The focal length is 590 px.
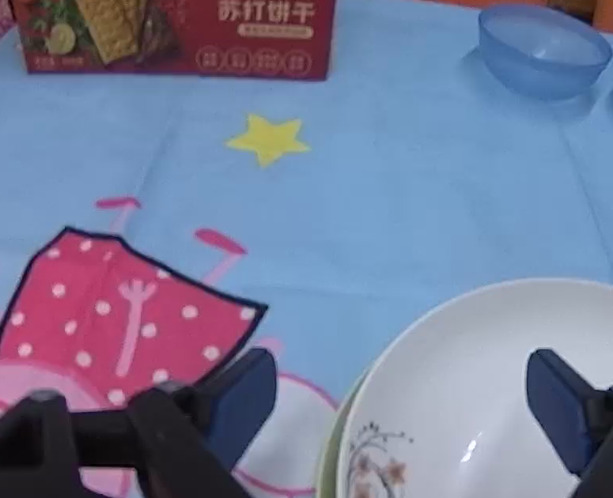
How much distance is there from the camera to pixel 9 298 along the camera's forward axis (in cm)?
26.0

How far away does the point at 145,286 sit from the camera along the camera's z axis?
10.57 inches

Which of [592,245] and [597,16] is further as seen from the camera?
[597,16]

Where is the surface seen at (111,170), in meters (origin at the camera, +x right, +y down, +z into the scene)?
(-0.114, -0.043, 0.325)

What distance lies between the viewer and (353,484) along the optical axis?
0.568 feet

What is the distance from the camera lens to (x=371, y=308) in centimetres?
26.2

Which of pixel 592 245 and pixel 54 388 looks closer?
pixel 54 388

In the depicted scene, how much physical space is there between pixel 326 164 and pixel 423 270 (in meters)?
0.091

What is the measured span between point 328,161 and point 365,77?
101 mm

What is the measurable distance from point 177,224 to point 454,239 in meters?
0.141

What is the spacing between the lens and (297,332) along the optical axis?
0.253m

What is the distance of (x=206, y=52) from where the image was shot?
0.382 metres

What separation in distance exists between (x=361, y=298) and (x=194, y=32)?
0.726 ft

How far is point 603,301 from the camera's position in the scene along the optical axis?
0.218 meters

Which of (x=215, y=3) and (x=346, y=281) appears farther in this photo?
(x=215, y=3)

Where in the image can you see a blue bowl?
[543, 49]

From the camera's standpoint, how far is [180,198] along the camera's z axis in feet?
1.016

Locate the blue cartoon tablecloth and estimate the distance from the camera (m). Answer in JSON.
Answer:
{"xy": [401, 182], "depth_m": 0.324}

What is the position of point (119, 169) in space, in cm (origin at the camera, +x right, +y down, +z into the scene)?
(-10.8, -4.4, 32.5)
